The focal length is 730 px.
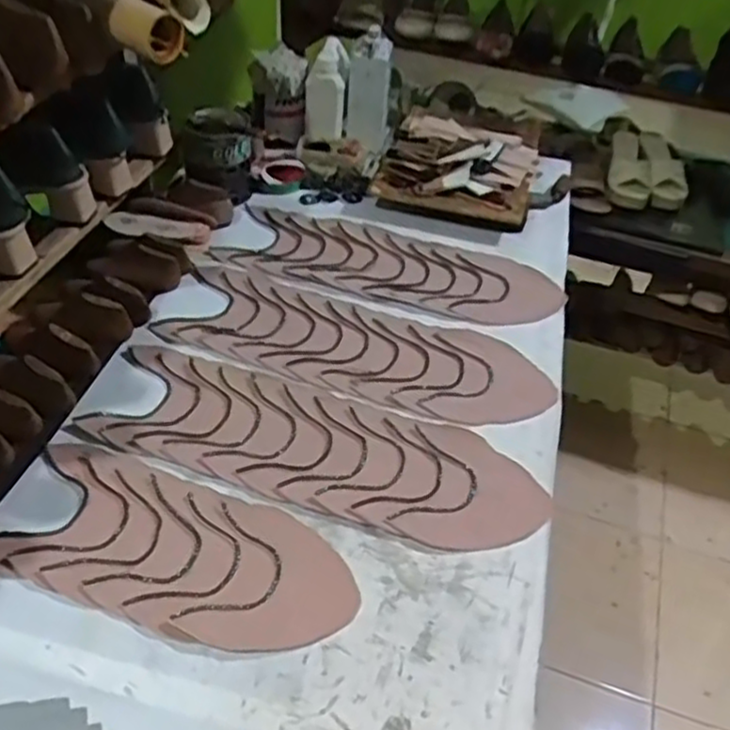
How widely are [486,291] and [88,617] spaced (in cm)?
68.7

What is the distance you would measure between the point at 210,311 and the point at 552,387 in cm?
47.9

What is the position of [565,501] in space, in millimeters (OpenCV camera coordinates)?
(484, 330, 1761)

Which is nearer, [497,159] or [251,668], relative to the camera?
[251,668]

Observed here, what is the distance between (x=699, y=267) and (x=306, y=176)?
0.857 m

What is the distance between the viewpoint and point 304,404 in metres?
0.902

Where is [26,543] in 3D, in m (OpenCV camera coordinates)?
(-0.342, 0.180, 0.739)

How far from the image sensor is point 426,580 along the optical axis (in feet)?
2.450

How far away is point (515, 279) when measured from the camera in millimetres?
1120

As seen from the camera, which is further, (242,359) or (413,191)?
(413,191)

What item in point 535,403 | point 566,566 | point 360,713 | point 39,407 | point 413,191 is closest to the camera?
point 360,713

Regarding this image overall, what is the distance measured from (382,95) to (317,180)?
0.675ft

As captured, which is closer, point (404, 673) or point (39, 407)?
point (404, 673)

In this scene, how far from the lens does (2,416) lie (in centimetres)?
81.0

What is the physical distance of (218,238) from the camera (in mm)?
1204

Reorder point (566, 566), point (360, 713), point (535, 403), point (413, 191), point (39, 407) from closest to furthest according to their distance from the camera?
1. point (360, 713)
2. point (39, 407)
3. point (535, 403)
4. point (413, 191)
5. point (566, 566)

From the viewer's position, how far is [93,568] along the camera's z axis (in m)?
0.721

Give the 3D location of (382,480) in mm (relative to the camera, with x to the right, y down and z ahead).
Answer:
(20, 131, 828)

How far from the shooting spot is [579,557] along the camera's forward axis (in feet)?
5.443

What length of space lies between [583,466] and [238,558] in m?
1.280

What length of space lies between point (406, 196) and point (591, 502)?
0.969 metres

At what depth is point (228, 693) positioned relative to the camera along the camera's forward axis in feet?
2.141

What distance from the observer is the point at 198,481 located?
0.811 m
